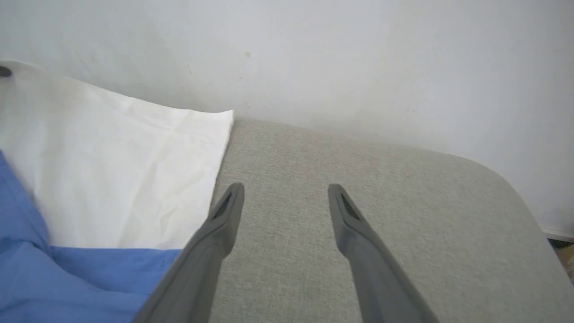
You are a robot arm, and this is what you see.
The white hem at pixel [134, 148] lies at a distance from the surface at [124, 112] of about 8.9 cm.
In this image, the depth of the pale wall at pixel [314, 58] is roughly 37.8 cm.
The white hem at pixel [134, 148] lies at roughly 26.2 cm from the camera.
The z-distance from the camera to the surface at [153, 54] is 42.8 cm.
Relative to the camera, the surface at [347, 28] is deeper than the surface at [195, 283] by 27.4 cm.
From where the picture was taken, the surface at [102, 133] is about 27.6 cm away.
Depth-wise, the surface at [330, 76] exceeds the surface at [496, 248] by 17.5 cm.
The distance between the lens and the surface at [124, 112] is 31.2 cm.
